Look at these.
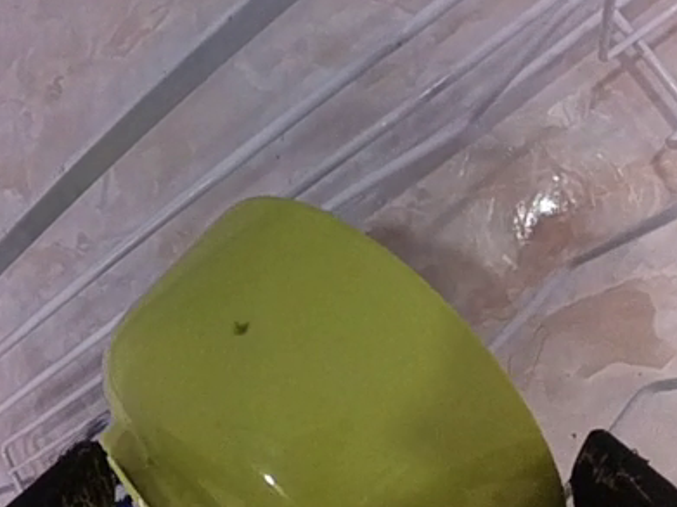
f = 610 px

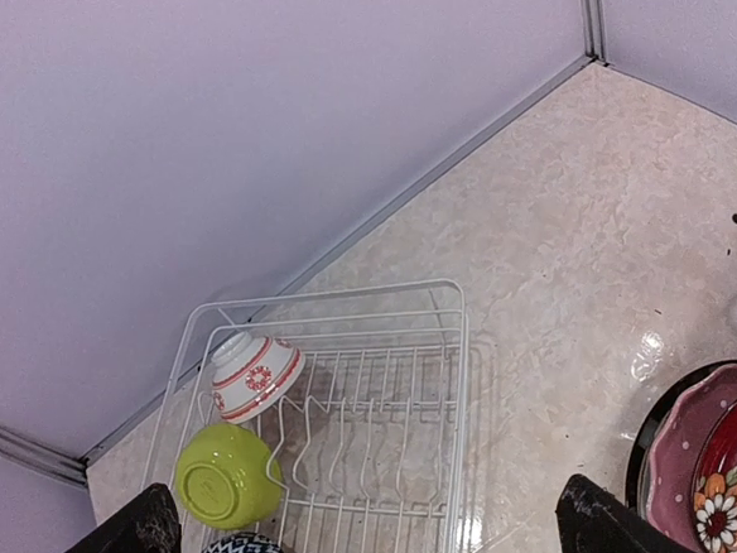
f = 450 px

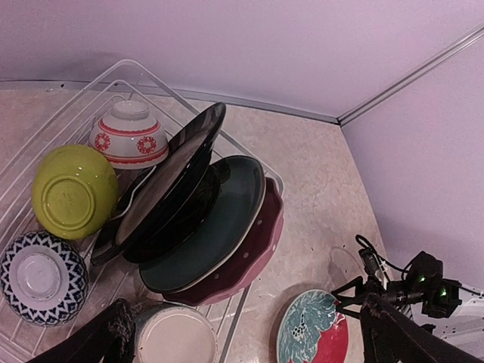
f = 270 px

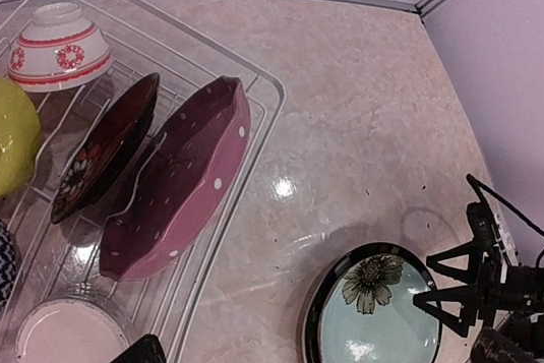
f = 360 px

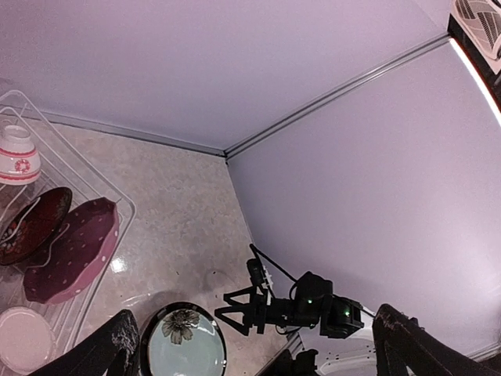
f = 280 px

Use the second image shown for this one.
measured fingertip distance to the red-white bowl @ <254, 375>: 33.5 cm
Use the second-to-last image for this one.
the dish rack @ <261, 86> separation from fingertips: 42.7 cm
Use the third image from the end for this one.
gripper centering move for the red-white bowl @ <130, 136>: left by 13.3 cm and up by 0.6 cm
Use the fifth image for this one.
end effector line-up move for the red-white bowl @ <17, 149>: left by 33.6 cm and up by 0.8 cm
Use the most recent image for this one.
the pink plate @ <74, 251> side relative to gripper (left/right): left
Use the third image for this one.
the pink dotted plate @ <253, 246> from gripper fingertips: 15.8 cm
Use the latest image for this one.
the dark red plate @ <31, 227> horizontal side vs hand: left
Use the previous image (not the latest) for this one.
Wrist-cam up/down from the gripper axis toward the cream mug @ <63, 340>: down
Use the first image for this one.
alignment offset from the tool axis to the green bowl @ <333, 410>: left by 0.1 cm and up by 2.1 cm
